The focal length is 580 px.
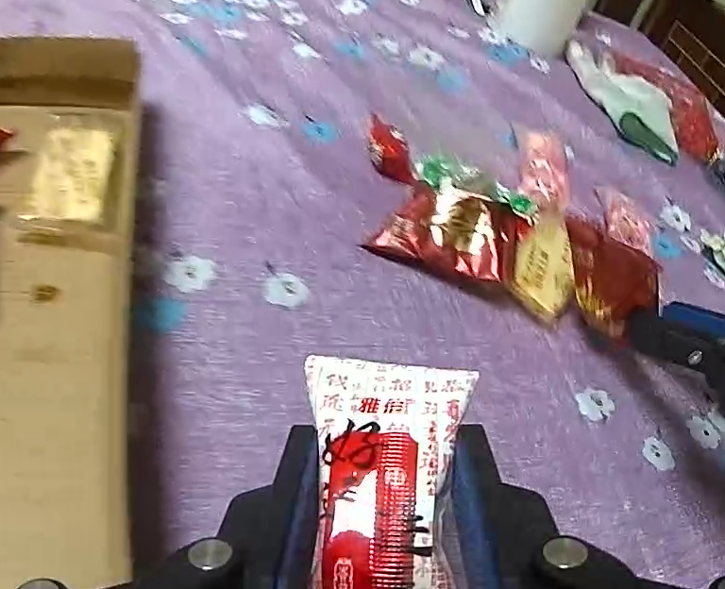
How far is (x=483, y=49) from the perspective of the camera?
0.49 metres

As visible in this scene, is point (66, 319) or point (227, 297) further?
point (227, 297)

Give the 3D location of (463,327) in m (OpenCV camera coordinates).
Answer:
(0.045, 0.015, 0.257)

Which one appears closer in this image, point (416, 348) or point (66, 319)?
point (66, 319)

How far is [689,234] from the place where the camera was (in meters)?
0.39

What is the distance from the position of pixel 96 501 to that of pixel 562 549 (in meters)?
0.14

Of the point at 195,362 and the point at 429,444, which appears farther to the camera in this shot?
the point at 195,362

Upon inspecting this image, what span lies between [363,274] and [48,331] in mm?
138

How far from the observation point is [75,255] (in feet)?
0.71

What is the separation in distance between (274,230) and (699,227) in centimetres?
32.8

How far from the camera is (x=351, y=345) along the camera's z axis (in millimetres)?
233

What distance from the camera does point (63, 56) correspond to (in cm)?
25.9

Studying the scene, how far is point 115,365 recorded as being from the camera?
6.31 inches

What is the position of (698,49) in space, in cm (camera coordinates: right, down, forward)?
(83.5, -61.6, 118.4)

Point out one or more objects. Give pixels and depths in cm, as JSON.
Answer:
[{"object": "gold packet", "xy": [72, 176], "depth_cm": 23.3}]

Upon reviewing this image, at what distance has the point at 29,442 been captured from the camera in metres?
0.16

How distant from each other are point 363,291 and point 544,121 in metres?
0.25

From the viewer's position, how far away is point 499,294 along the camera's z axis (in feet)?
0.92
